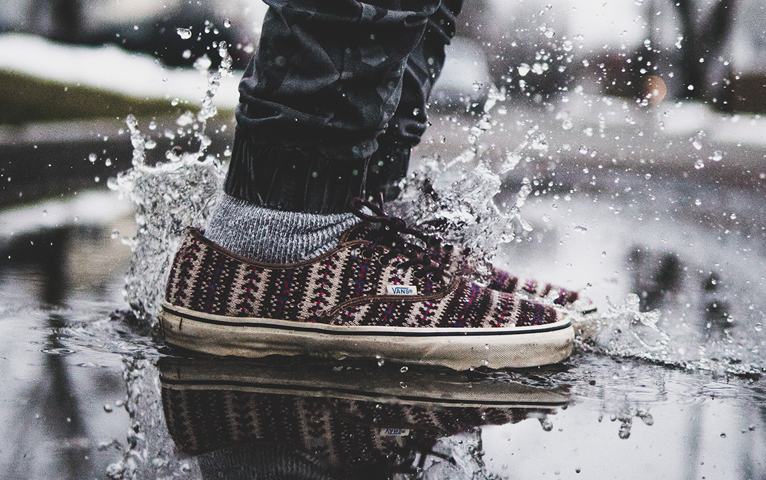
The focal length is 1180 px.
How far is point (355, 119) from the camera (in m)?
0.799
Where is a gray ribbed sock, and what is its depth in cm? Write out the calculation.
Location: (275, 231)
Opposite edges: (208, 227), (356, 223)
Span in pixels = sqrt((356 - 208)^2 + (227 - 223)^2) = 148 px
Physical span: about 10.4 cm
Depth = focal length * physical span / span in pixels = 1180 * 10.4 / 148 = 82.9 cm
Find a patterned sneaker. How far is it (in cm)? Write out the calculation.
Location: (354, 306)
Opposite edges: (167, 287), (571, 327)
Span in pixels = sqrt((571 - 167)^2 + (327 - 287)^2) = 406 px
Physical span: about 28.6 cm
Depth = focal length * physical span / span in pixels = 1180 * 28.6 / 406 = 83.1 cm
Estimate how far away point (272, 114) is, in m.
0.790
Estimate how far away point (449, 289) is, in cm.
84.7
